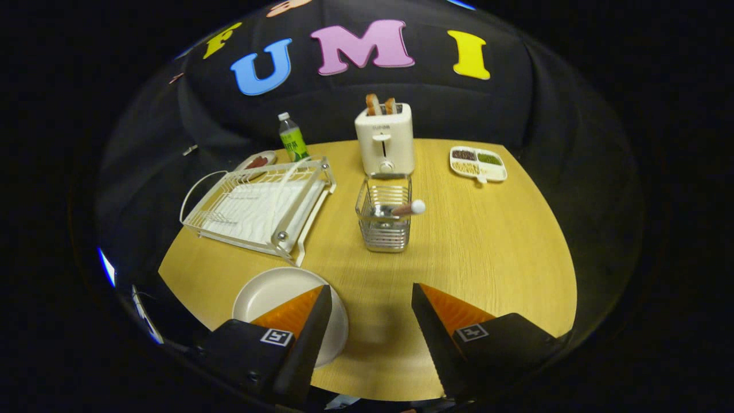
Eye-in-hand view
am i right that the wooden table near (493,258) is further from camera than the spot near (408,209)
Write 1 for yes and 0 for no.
1
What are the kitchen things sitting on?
A light wooden table
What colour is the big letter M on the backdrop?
The letter M is a pinkish purple.
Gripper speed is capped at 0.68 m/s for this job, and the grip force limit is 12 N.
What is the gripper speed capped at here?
0.68 m/s
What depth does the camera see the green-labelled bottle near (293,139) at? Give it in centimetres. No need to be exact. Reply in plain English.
Approximately 46 cm.
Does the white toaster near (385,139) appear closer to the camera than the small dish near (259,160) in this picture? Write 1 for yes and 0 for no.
1
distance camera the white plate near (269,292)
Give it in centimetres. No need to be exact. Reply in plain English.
The white plate near (269,292) sits about 26 cm away.
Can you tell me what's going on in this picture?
A two-jawed gripper reaches over a wooden table holding a toaster with bread in it, a wire basket, a dish rack, a bottle, a plate and a divided tray, with colourful letters on a black backdrop behind.
